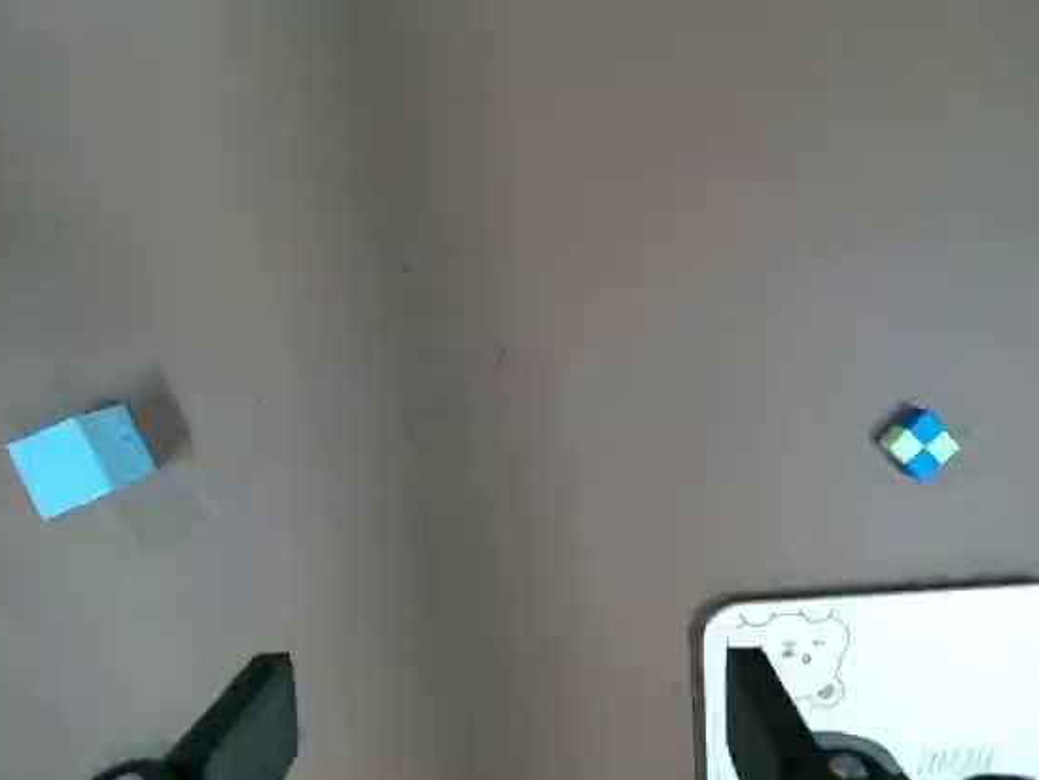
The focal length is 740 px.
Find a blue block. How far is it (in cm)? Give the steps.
Pixel: (76, 460)
Opposite edges: (66, 421), (98, 496)
Size in the image = √((98 − 66)² + (496 − 421)²) = 82 px
Real size ≈ 5.9 cm
Depth = focal length × real size ÷ size in the image = 740 × 5.9 ÷ 82 = 53.2 cm
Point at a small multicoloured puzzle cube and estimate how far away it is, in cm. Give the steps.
Pixel: (915, 440)
Opposite edges: (894, 417), (942, 465)
Size in the image = √((942 − 894)² + (465 − 417)²) = 68 px
Real size ≈ 5.1 cm
Depth = focal length × real size ÷ size in the image = 740 × 5.1 ÷ 68 = 55.5 cm
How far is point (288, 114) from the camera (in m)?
0.549
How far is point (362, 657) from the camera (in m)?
0.609
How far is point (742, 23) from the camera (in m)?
0.538
